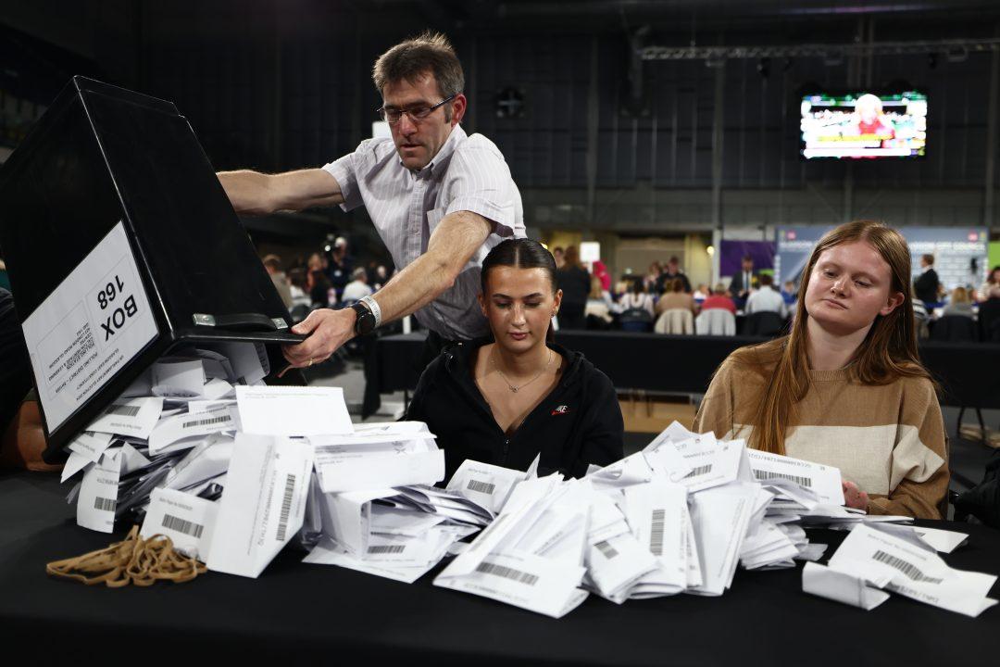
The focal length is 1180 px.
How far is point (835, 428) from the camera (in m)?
2.13
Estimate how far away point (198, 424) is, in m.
1.59
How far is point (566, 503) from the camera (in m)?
1.49
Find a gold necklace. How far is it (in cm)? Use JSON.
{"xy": [524, 384], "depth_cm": 226.2}
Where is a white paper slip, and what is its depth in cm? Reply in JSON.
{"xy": [522, 582], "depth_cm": 142.4}
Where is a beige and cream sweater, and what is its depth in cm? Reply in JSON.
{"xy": [848, 433], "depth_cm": 211.8}
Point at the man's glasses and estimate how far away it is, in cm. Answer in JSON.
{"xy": [410, 112], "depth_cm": 216.8}
